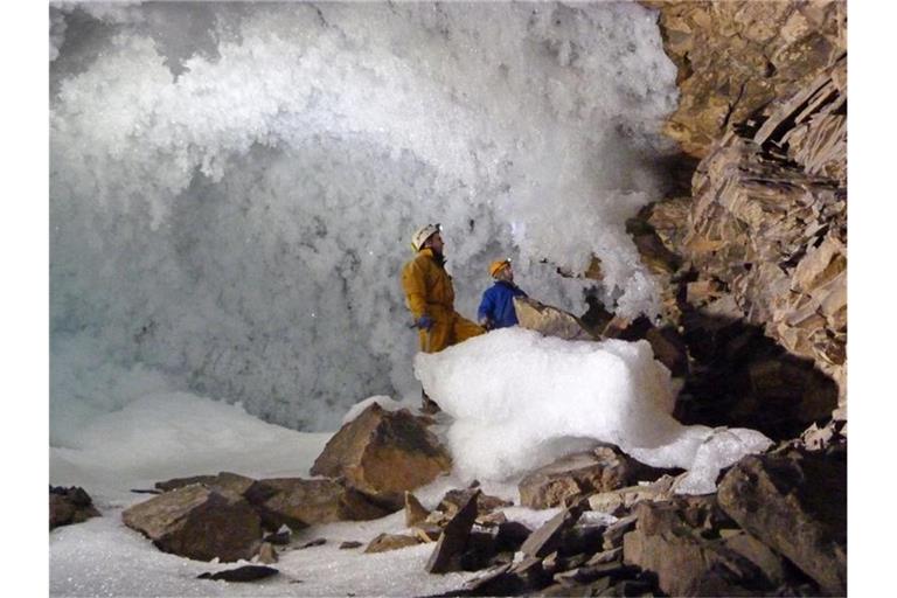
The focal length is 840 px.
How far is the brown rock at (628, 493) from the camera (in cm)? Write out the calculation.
Endpoints: (589, 505), (676, 480)
True size ≈ 29.6 cm
Apparent size = √((676 − 589)² + (505 − 480)²) = 91 px
Distance = focal length × true size ÷ apparent size = 840 × 29.6 ÷ 91 = 273.2 cm
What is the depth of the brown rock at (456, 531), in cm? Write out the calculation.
Endpoints: (476, 489), (438, 574)
True size ≈ 27.5 cm
Apparent size = √((476 − 438)² + (574 − 489)²) = 93 px
Distance = focal length × true size ÷ apparent size = 840 × 27.5 ÷ 93 = 248.4 cm
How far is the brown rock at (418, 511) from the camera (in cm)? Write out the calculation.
Endpoints: (411, 492), (411, 527)
True size ≈ 11.9 cm
Apparent size = 527 − 492 = 35 px
Distance = focal length × true size ÷ apparent size = 840 × 11.9 ÷ 35 = 285.6 cm
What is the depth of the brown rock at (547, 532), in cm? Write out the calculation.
Endpoints: (523, 558), (583, 510)
True size ≈ 21.8 cm
Apparent size = √((583 − 523)² + (558 − 510)²) = 77 px
Distance = focal length × true size ÷ apparent size = 840 × 21.8 ÷ 77 = 237.8 cm
